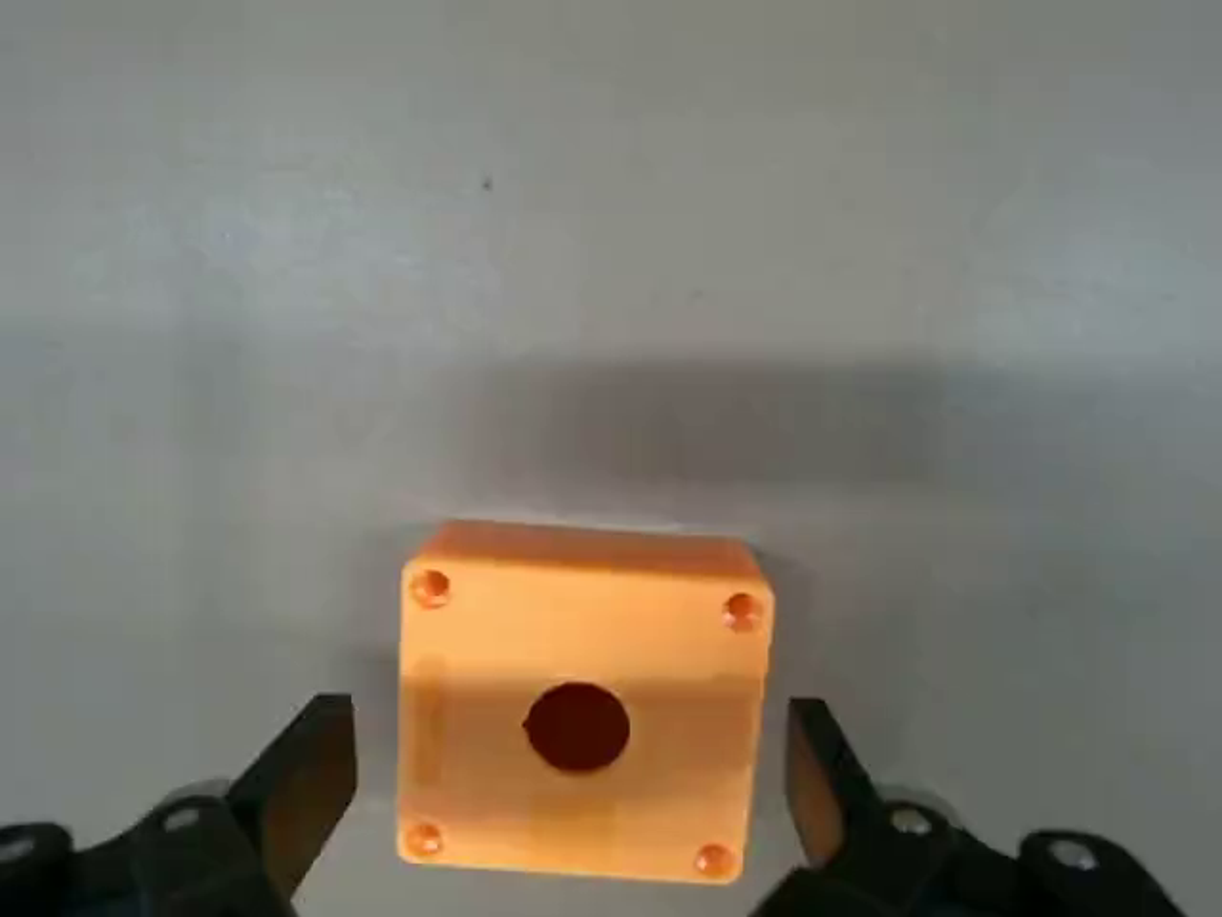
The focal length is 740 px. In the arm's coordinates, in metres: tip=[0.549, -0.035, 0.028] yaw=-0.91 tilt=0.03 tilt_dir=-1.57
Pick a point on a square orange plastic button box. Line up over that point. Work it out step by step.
Square orange plastic button box: at (583, 667)
Going straight down, the gripper lands at: (576, 693)
Gap right in the image ~ 0.002 m
Gap up in the image ~ 0.010 m
Image right, in the arm's axes = (cos(yaw), sin(yaw)) = (cos(-0.91), sin(-0.91)) = (0.614, -0.790)
Image up, in the arm's axes = (-sin(yaw), cos(yaw)) = (0.790, 0.614)
Move = gap right * image right + gap up * image up = 0.002 * (0.614, -0.790) + 0.010 * (0.790, 0.614) = (0.009, 0.005) m
Goal = tip + move = (0.549, -0.035) + (0.009, 0.005) = (0.558, -0.030) m
Distance to move = sqrt(0.009**2 + 0.005**2) = 0.010 m
Lined up to begin with (within 0.02 m)? 0.010 < 0.02, so yes
